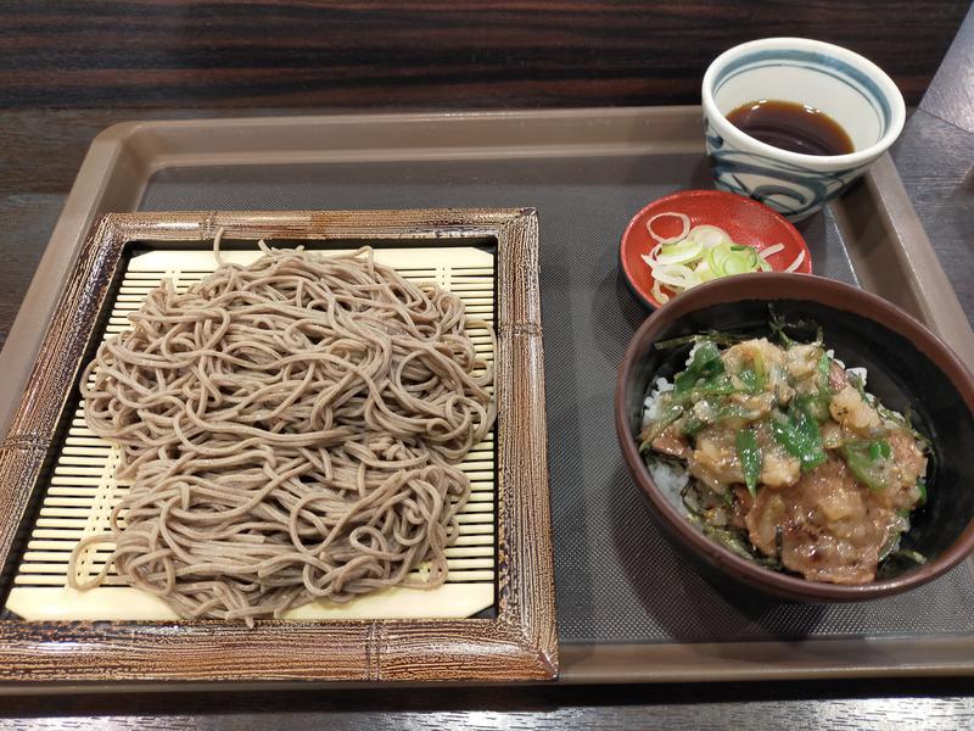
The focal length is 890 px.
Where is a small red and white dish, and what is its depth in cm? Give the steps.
Position in the image: (705, 244)
Edge pixels: (620, 254), (800, 234)
Size in the image = sqrt((800 - 620)^2 + (254 - 234)^2) = 181 px
True size: about 7.9 cm
Depth = focal length * true size / size in the image = 890 * 7.9 / 181 = 38.8 cm
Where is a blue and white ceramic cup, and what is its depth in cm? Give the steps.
Position in the image: (802, 87)
Edge pixels: (707, 135), (902, 99)
Size in the image = sqrt((902 - 707)^2 + (135 - 99)^2) = 198 px
True size: about 8.8 cm
Depth = focal length * true size / size in the image = 890 * 8.8 / 198 = 39.6 cm
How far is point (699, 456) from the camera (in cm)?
28.7
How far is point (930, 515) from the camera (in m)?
0.29
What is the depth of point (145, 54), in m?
0.46
